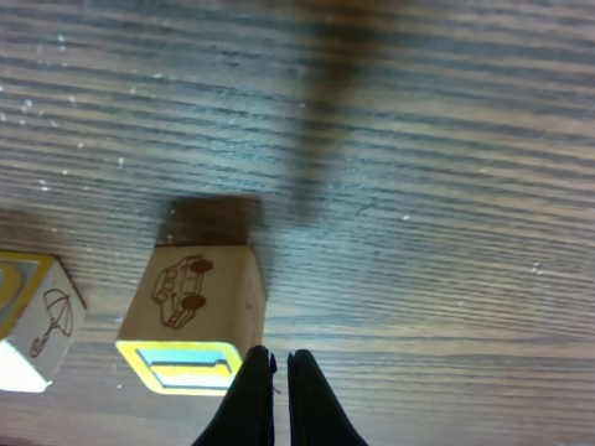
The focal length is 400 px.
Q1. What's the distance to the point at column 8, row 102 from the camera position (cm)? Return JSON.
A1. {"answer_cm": 8.5}

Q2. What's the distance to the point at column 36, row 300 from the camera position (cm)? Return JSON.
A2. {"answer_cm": 11.2}

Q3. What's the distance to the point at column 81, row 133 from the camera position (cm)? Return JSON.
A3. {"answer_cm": 8.9}

